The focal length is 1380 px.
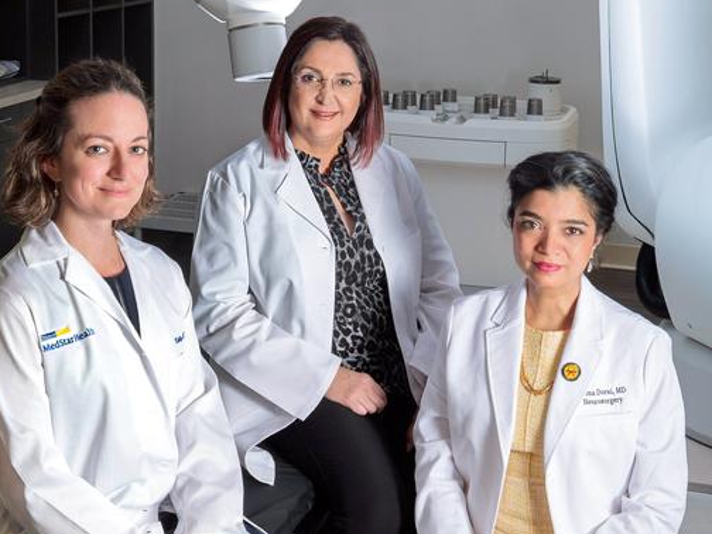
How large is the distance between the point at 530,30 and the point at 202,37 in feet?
4.89

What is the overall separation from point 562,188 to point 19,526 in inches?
38.4

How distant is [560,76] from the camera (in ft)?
18.9

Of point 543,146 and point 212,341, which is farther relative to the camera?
point 543,146

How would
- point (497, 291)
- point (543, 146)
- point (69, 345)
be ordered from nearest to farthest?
point (69, 345), point (497, 291), point (543, 146)

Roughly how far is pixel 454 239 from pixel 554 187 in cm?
338

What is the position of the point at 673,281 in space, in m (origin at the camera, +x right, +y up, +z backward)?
(0.91, -0.04, -3.98)

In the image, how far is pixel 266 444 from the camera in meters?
2.49

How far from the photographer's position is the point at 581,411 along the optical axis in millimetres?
2151

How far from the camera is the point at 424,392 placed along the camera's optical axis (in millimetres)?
2336

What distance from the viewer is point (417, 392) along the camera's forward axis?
2.52 meters

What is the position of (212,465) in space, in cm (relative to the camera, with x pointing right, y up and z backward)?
(-22, -30, -209)

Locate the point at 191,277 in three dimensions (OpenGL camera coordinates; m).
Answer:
(-0.30, -0.02, -2.54)

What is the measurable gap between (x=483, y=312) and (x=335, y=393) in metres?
0.33

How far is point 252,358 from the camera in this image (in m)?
2.45

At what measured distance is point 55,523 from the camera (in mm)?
1862

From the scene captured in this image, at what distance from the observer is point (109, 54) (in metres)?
6.11

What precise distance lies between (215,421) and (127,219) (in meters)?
0.34

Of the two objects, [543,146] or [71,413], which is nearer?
[71,413]

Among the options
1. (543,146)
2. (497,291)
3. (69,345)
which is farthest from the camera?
(543,146)

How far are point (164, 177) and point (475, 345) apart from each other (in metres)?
4.41

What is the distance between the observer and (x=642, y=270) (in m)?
4.40

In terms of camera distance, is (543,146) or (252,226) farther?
(543,146)
